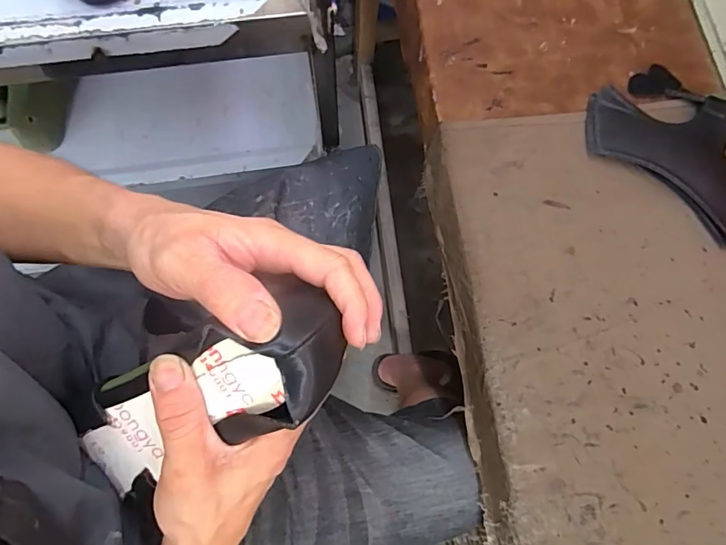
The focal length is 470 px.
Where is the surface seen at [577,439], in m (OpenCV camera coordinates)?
(0.172, 0.134, 0.377)

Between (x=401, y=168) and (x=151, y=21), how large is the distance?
0.821m

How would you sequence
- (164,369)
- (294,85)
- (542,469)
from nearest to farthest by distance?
(164,369) < (542,469) < (294,85)

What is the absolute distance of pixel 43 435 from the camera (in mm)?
254

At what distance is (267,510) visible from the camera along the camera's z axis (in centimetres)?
45.1

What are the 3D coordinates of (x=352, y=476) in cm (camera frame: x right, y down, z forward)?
(-1.0, 19.6, 45.5)

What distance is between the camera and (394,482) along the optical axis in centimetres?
45.2

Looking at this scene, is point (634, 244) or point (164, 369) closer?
point (164, 369)

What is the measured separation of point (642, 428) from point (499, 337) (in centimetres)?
13.3

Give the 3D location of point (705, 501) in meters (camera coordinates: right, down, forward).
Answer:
(0.268, 0.179, 0.367)

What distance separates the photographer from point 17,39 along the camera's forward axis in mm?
418

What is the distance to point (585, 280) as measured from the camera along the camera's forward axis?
413 mm

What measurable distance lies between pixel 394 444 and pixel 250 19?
0.429 metres

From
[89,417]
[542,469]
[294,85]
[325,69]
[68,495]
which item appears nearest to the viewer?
[68,495]

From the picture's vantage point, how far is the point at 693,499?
367mm

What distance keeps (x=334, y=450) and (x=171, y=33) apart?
1.395 ft

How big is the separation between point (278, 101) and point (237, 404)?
0.591 metres

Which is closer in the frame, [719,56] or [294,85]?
[719,56]

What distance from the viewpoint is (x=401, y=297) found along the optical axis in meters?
0.969

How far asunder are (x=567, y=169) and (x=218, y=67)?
1.695 feet

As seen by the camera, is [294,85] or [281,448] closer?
[281,448]

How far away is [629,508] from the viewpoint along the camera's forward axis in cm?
36.4

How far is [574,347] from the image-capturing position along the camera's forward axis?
0.396 m
